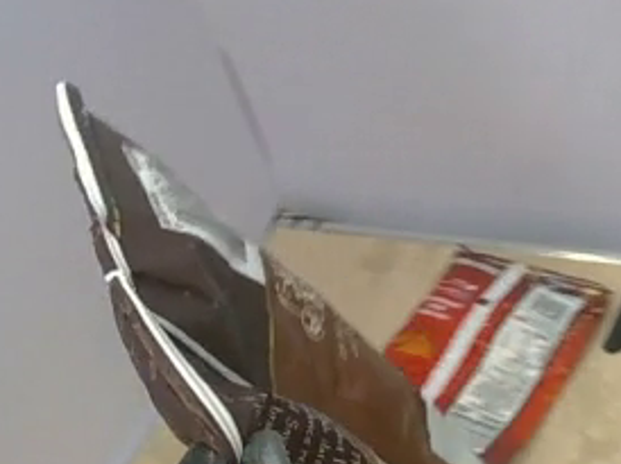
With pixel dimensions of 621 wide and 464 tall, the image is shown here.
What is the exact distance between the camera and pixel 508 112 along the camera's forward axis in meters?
0.878

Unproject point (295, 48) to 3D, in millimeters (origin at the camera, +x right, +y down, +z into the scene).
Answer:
(-16, -190, 940)

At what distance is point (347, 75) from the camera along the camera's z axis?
0.934 m

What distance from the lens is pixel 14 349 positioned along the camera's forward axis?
2.472 feet

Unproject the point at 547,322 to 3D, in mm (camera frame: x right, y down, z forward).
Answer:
(225, 87, 841)

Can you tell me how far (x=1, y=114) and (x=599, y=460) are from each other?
22.61 inches

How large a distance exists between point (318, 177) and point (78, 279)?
1.159 feet

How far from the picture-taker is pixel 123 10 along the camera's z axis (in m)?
0.847

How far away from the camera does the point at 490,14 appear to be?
0.813 metres

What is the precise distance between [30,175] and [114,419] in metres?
0.262

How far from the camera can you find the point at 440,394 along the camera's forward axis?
805 millimetres

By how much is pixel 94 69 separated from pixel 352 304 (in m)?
0.355

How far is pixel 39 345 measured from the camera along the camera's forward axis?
0.777 meters

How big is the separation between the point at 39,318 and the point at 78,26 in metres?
0.263

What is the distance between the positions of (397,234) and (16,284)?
434 mm

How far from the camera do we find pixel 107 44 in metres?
0.832

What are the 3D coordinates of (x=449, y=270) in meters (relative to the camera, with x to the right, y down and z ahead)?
(0.143, 0.041, 0.916)

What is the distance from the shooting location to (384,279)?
3.133 feet
